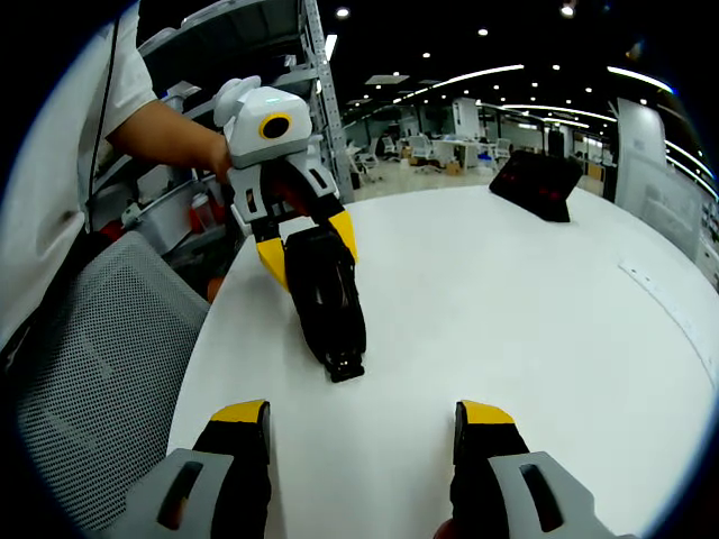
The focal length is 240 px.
Tell me the distance from the viewpoint to the surface at (249, 222). Reply in plain English. I'd estimate 7.3 inches.
Camera distance of the surface at (172, 384)? Reply in plain English. Somewhere near 7.3 inches.
How much further from the lens than the surface at (531, 444) is the surface at (522, 112)? Reply in plain English. 136.3 inches farther.
Camera-to-surface at (358, 356) range? Reply in plain English. Around 6.6 inches.
How far is the surface at (544, 301) from me, looking through this camera? Reply in plain English. It's 7.1 inches away.
